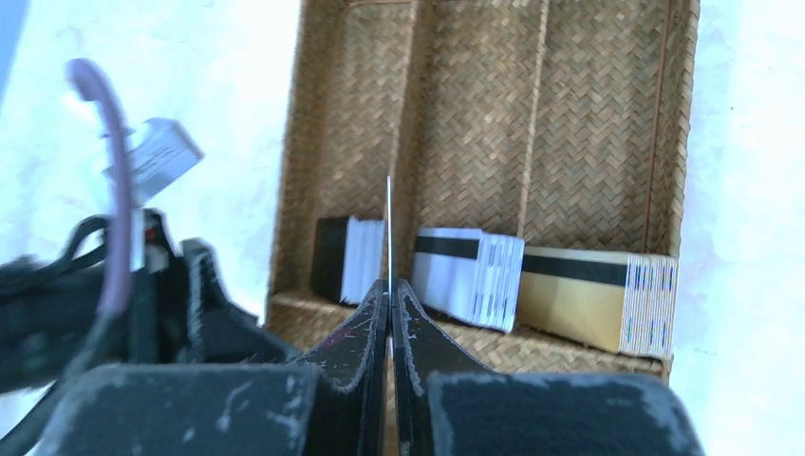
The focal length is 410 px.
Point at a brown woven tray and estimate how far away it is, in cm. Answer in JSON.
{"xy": [510, 102], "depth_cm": 31.3}
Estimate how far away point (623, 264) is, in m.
0.227
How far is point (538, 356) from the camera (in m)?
0.239
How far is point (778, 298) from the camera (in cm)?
25.7
